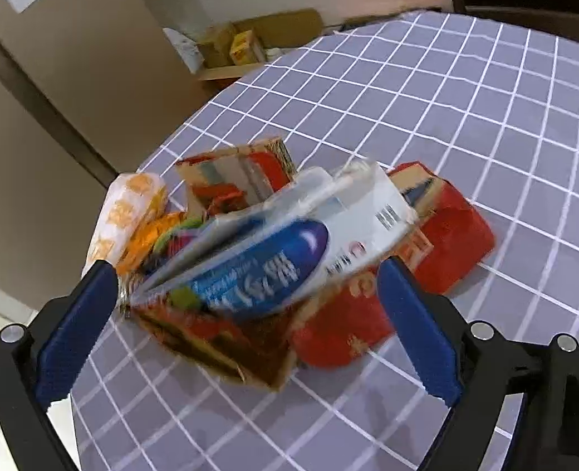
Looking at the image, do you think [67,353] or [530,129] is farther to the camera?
[530,129]

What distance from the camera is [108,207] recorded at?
25.8 centimetres

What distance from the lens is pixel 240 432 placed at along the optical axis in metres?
0.177

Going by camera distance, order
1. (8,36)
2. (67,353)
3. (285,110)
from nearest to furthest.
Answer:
(67,353) → (285,110) → (8,36)

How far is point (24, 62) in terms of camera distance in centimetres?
53.8

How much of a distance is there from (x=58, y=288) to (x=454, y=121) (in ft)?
3.141

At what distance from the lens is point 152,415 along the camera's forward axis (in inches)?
7.73

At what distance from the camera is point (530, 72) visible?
0.720ft

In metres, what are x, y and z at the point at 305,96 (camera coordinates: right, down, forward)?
(0.017, -0.131, 0.307)

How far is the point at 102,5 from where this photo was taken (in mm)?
664

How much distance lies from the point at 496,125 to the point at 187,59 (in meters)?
1.217

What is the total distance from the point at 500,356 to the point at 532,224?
0.147 m

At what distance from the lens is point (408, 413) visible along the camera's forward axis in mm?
154

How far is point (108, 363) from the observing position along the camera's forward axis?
229mm

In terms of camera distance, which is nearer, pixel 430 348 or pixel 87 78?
pixel 430 348

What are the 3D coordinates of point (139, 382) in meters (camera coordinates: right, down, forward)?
(-0.101, 0.110, 0.213)

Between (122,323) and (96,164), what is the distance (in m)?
0.744
